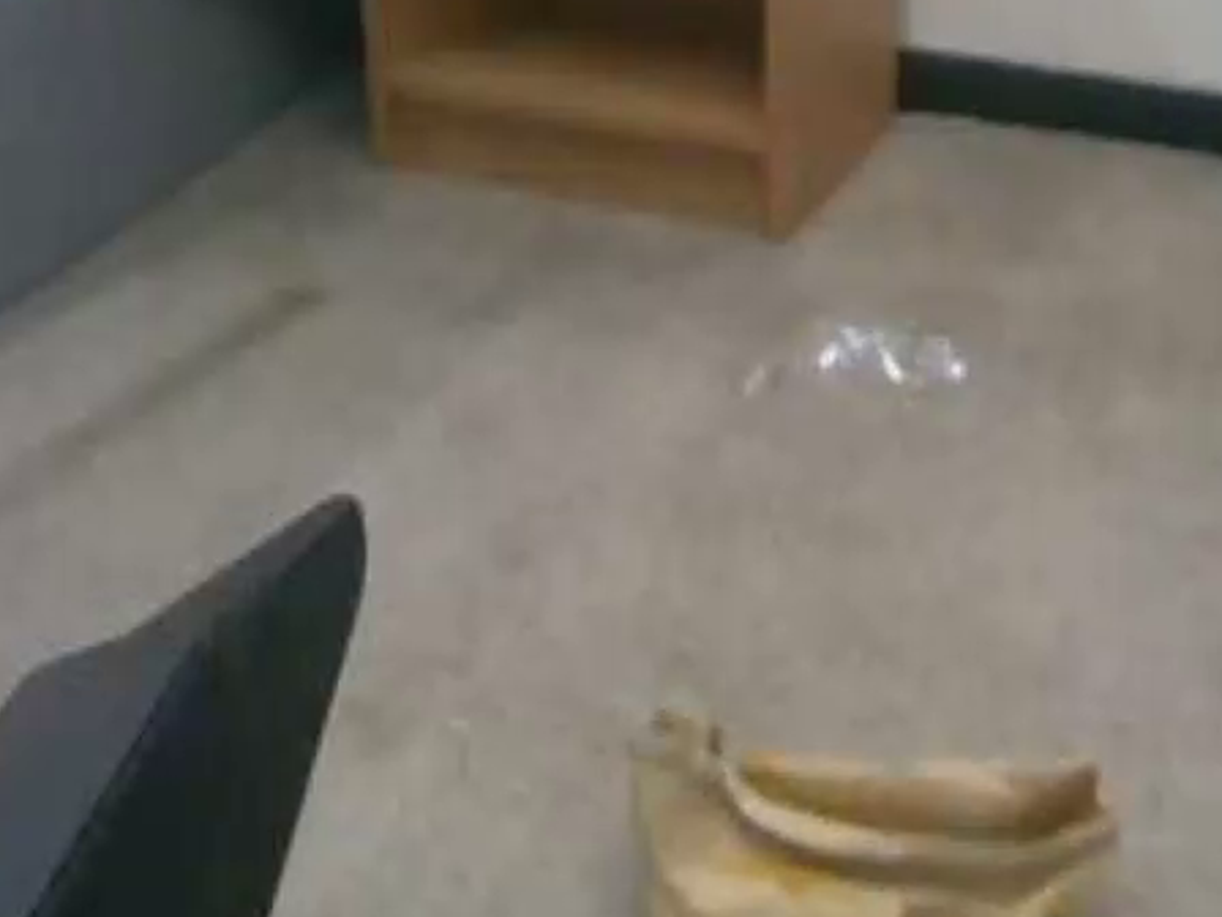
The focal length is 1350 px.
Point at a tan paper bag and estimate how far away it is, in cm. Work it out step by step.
Position in the image: (928, 871)
Edge pixels: (644, 849), (1075, 901)
Span in pixels = √((1075 - 644)² + (901 - 849)²) = 434 px
True span ≈ 16.6 cm
Distance from the camera = focal length × true span / span in pixels = 1350 × 16.6 / 434 = 51.6 cm
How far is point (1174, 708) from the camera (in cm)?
65.2
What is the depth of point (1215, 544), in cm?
76.3
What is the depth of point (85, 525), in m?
0.763
